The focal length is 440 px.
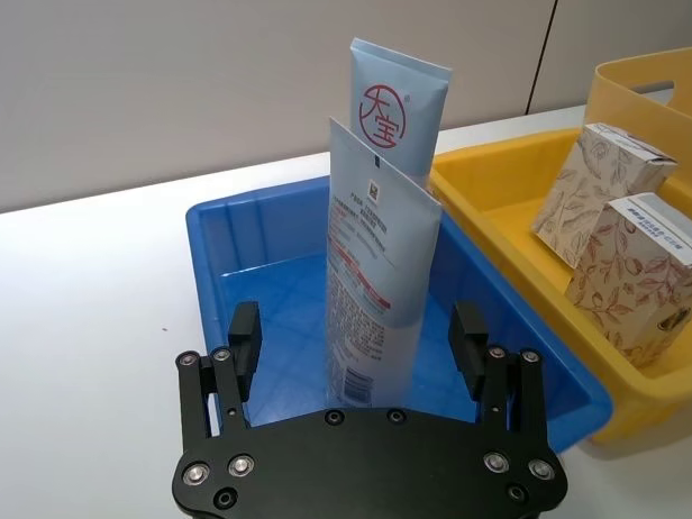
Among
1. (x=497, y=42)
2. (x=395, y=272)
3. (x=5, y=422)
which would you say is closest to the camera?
(x=395, y=272)

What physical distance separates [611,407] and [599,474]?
7.8 centimetres

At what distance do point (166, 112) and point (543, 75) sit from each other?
0.479 meters

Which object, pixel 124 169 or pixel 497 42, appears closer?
pixel 124 169

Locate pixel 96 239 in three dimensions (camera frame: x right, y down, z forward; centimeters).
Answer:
(-23.2, -1.8, 40.4)

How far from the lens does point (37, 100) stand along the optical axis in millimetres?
383

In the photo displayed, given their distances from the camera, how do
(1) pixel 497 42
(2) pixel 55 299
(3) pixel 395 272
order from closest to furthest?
(3) pixel 395 272 → (2) pixel 55 299 → (1) pixel 497 42

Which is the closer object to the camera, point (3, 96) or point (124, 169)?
point (3, 96)

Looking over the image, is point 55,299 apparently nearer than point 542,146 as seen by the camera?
Yes

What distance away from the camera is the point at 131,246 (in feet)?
1.313

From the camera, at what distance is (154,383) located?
0.979 feet

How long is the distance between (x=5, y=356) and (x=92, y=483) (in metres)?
0.130

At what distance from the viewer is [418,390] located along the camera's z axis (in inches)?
11.45

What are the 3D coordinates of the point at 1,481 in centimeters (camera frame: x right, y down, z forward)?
(-19.6, 12.6, 24.6)

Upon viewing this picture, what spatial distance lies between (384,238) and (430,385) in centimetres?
15.6

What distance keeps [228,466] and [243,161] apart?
1.468 feet

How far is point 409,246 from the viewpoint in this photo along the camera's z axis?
0.557 ft

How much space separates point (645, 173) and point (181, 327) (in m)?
0.355

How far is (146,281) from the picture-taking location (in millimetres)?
369

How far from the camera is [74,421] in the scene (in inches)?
10.83

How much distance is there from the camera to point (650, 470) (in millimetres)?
259

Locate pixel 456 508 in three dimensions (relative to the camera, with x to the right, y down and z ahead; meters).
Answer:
(0.024, 0.055, 0.097)

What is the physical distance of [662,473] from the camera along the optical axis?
25.9 cm
